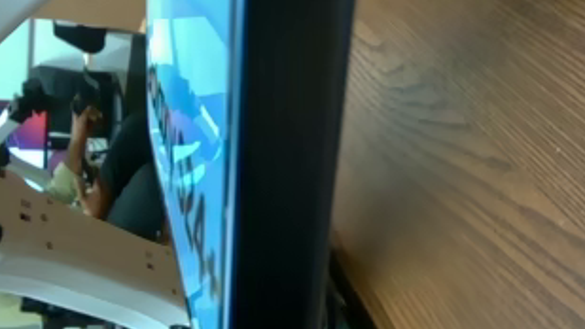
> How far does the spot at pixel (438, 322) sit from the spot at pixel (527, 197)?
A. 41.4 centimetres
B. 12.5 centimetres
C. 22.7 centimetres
B. 12.5 centimetres
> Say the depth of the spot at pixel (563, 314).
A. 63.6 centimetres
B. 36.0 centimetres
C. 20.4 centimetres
B. 36.0 centimetres
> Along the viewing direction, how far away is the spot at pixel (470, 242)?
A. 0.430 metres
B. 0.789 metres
A. 0.430 metres
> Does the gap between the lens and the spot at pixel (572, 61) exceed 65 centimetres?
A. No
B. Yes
A. No
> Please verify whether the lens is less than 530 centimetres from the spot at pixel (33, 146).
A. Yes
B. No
A. Yes
